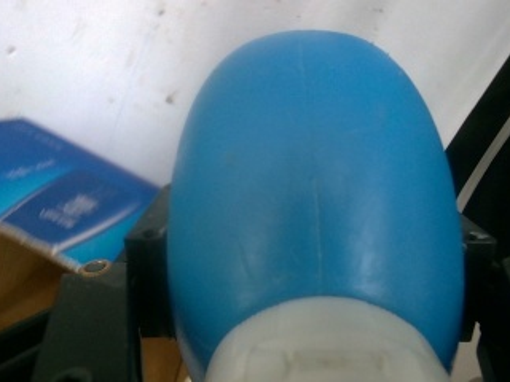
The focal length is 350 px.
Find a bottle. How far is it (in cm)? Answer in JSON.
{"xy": [311, 159], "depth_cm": 6.8}
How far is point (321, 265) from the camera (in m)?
0.062
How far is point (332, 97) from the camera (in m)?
0.074
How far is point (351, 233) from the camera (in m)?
0.063
